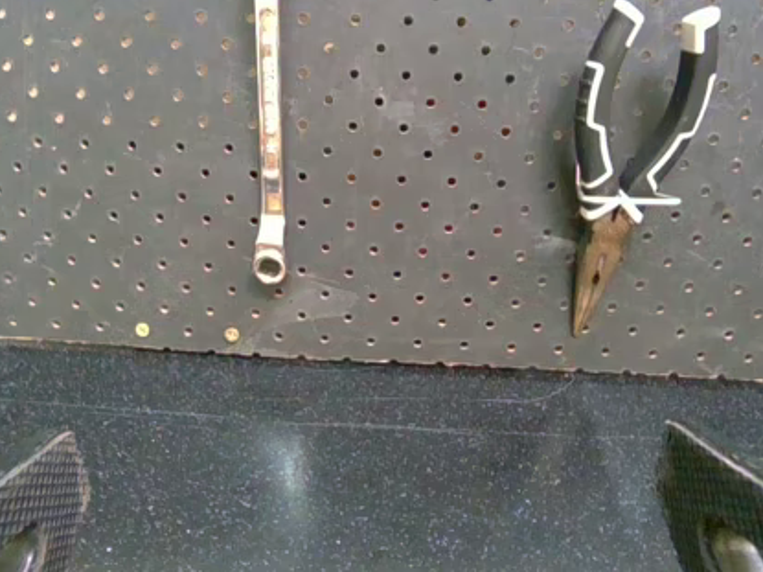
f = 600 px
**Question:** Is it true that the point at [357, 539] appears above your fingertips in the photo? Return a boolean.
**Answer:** false

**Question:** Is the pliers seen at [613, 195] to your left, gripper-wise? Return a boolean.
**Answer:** false

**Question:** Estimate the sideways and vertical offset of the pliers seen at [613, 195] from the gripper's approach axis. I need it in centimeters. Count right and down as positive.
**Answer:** (11.0, 3.3)

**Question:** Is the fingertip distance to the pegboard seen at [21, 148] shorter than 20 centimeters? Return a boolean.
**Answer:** false

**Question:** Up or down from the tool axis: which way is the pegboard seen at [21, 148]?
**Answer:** down

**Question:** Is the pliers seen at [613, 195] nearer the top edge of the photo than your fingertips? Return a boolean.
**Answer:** true

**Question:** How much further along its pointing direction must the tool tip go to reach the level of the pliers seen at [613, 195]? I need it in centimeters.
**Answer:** 20.3

